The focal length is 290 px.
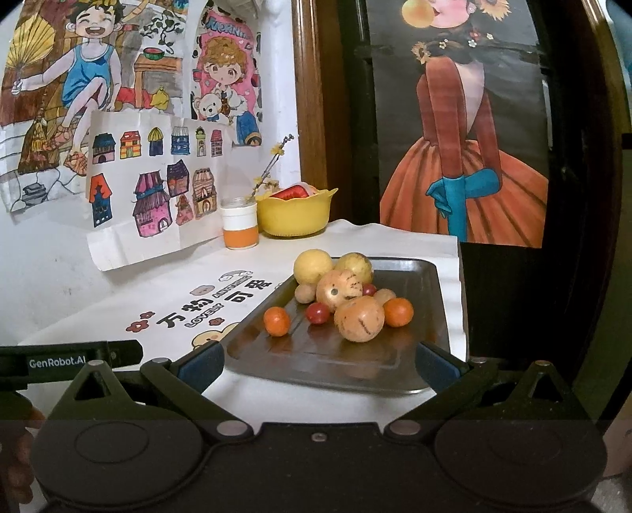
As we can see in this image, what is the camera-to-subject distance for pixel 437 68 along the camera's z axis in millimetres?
724

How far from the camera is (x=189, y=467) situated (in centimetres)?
4.1

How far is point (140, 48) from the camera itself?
332 millimetres

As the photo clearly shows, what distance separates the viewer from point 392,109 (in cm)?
82.8

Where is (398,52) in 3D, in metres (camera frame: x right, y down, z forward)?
(0.260, -0.720, 0.745)

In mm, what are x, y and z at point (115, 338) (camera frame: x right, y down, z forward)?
(-238, 78, 280)

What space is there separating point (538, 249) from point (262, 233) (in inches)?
35.28

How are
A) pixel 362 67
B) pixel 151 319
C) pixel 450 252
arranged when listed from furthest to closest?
pixel 362 67, pixel 450 252, pixel 151 319

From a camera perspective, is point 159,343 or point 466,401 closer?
point 466,401

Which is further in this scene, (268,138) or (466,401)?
(268,138)

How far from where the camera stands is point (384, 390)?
0.19 metres

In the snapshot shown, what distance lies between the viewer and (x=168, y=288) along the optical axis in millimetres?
421

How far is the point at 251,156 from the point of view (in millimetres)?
692

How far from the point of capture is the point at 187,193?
1.681ft

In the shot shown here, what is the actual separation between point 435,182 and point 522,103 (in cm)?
42.7

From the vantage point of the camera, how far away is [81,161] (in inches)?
12.13

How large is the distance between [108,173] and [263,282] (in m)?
0.31

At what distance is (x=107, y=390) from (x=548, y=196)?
1.09 meters

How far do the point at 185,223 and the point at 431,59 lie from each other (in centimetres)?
87.6

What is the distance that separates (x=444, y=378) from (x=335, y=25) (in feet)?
3.54

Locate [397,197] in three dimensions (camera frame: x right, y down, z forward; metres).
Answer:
(0.257, -0.246, 0.931)

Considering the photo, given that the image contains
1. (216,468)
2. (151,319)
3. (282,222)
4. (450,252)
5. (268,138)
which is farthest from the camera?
(268,138)

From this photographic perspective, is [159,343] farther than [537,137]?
No
